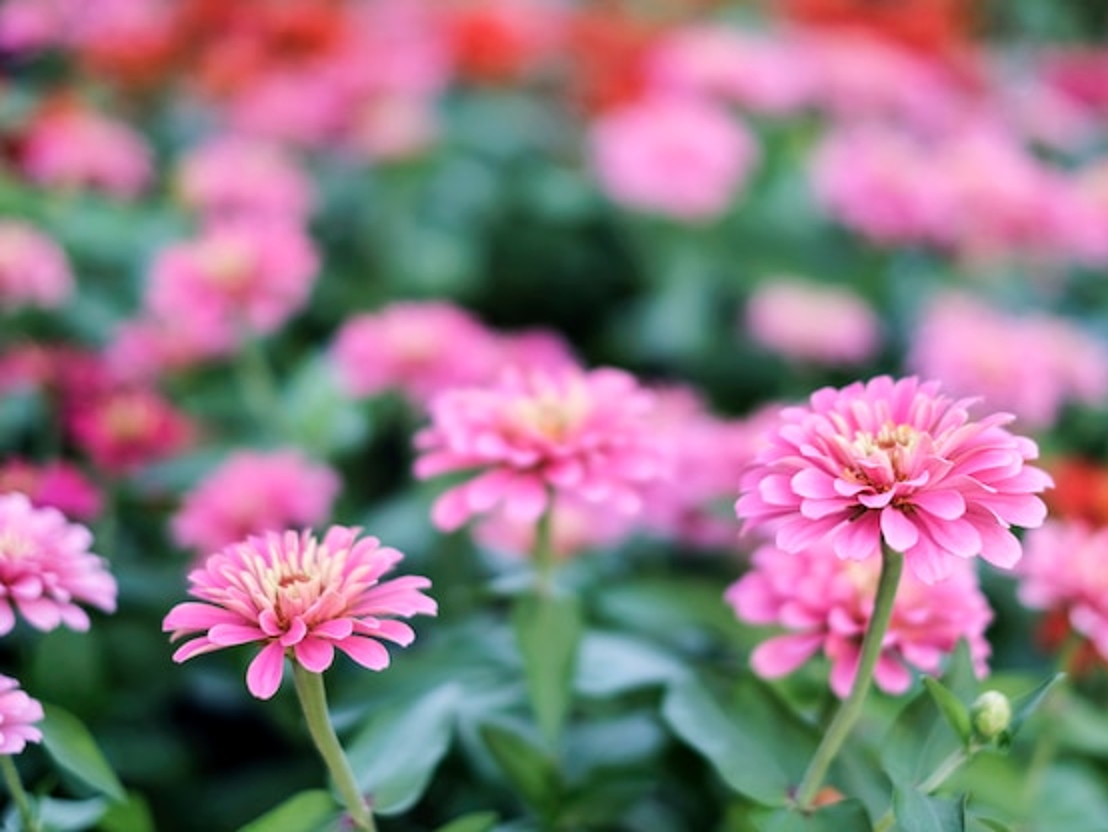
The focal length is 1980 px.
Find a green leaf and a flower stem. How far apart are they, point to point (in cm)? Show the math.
Green leaf: at (549, 655), depth ≈ 51.5 cm
Flower stem: at (857, 685), depth ≈ 43.1 cm
Difference in the image plane ≈ 7.0 cm
Depth difference = 51.5 - 43.1 = 8.4 cm
Straight-line distance = √(difference in the image plane² + depth difference²) = √(7.0² + 8.4²) = 10.9 cm
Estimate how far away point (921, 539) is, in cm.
40.9
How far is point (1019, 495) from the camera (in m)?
0.413
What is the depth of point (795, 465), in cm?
42.3
